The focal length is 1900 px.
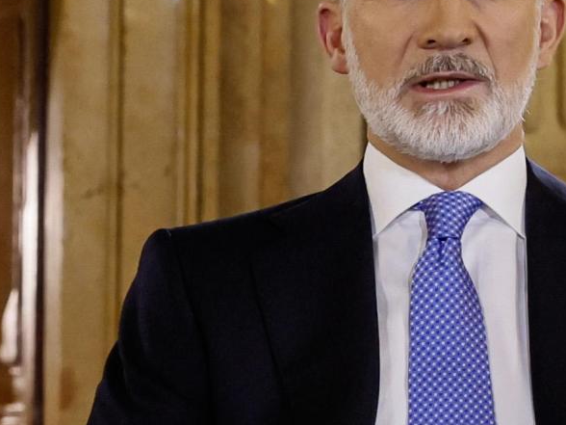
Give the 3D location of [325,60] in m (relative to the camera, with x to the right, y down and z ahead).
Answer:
(0.09, -0.31, 3.89)

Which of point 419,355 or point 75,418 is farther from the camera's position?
point 75,418

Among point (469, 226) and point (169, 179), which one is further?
point (169, 179)

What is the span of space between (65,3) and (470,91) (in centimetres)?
216

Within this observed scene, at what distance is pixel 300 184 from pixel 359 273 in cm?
198

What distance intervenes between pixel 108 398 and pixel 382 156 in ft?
1.28

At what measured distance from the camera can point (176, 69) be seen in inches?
155

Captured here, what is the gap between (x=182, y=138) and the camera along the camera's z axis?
391 cm

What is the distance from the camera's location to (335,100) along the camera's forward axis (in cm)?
396

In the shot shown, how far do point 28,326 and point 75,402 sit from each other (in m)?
0.64

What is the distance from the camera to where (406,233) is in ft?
6.66

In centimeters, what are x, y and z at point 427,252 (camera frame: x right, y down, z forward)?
(15, 4, 197)

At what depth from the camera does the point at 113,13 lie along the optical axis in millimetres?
3956

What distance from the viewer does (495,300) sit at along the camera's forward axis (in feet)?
6.51

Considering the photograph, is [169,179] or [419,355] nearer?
[419,355]

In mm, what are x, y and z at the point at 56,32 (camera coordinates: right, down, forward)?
(-527, -420, 4487)

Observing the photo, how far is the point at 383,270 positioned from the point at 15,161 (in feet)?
9.56

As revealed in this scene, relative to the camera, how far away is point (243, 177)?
3.90 meters

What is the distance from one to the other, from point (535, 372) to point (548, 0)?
45 centimetres

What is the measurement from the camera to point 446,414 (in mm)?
1891

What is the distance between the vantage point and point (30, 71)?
4.72 metres
